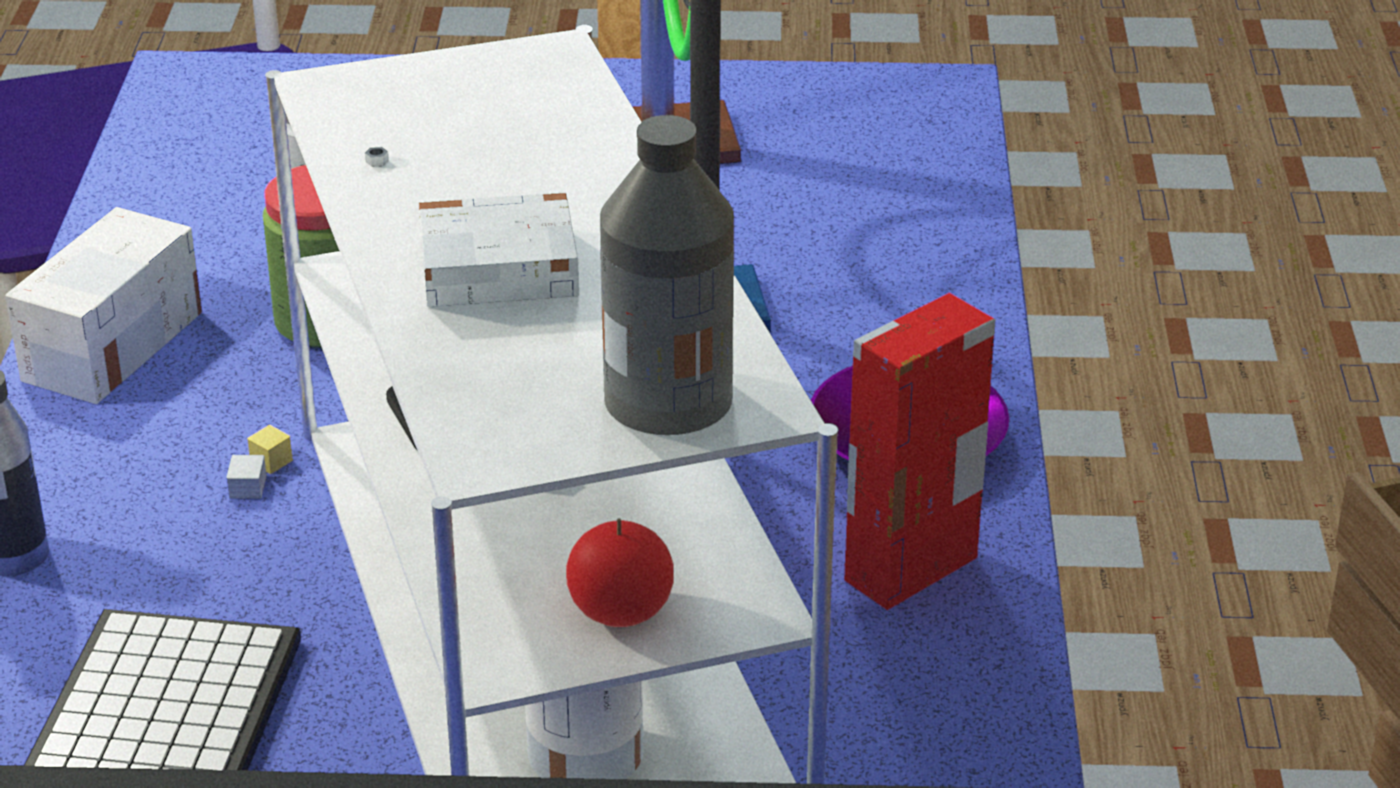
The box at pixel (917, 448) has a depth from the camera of 5 feet.
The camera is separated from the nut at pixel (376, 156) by 5 feet.
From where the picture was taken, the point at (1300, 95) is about 14 feet away.
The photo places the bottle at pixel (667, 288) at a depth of 4 feet.
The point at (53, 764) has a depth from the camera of 5 feet.
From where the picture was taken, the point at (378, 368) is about 6 feet away.
